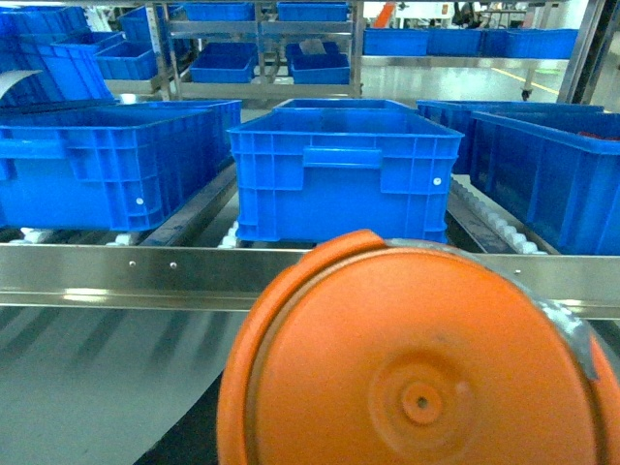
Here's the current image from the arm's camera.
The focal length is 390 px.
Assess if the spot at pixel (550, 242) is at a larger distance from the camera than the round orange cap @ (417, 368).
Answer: Yep
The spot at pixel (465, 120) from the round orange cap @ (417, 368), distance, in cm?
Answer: Roughly 96.3 centimetres.
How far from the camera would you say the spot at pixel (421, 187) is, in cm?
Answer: Estimated at 54.0 centimetres.
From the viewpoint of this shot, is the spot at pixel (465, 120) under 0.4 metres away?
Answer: Nope
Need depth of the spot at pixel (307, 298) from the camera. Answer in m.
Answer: It's roughly 0.093 metres from the lens.
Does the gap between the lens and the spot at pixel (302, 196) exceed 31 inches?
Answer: Nope
